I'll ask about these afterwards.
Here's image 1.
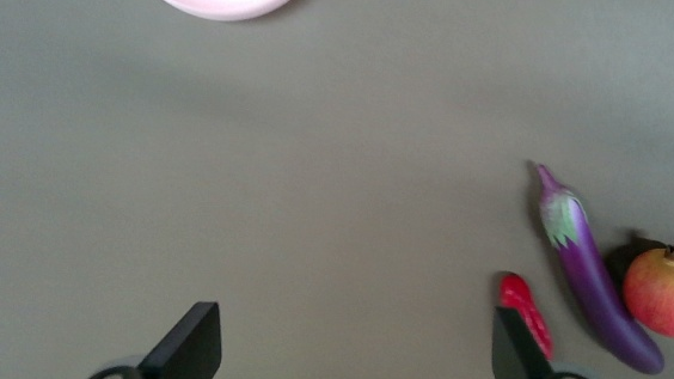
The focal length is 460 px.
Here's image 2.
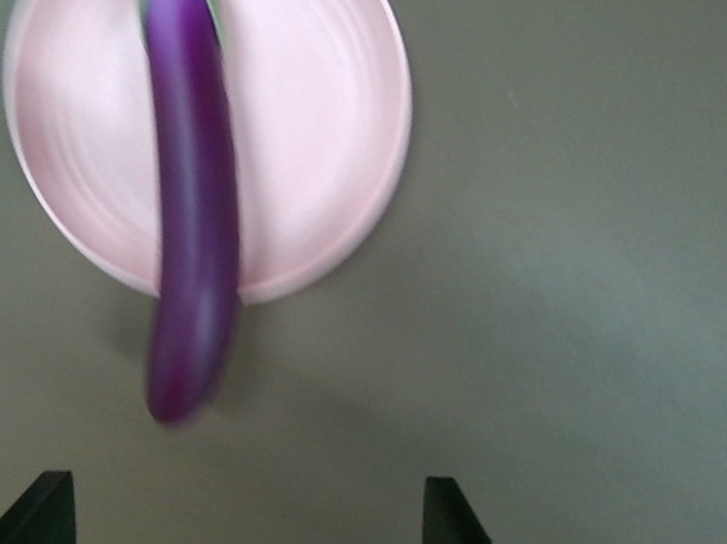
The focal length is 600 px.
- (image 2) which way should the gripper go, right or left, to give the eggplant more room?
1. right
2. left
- 1
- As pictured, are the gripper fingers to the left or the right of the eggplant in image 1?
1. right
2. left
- 2
